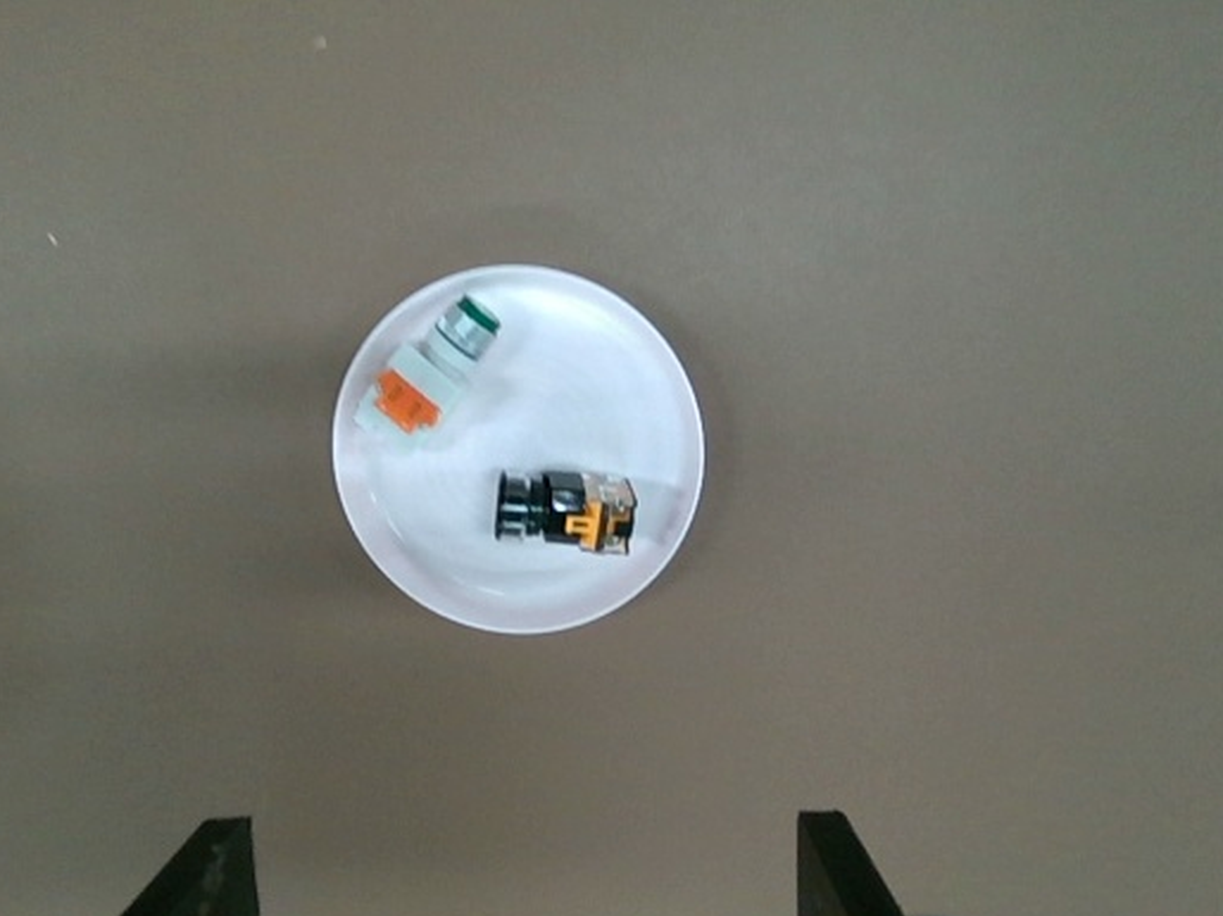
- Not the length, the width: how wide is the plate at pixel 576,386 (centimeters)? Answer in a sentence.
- The width across the plate at pixel 576,386 works out to 18.5 centimeters.
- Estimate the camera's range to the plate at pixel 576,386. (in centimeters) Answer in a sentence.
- The plate at pixel 576,386 has a depth from the camera of 46.2 centimeters.
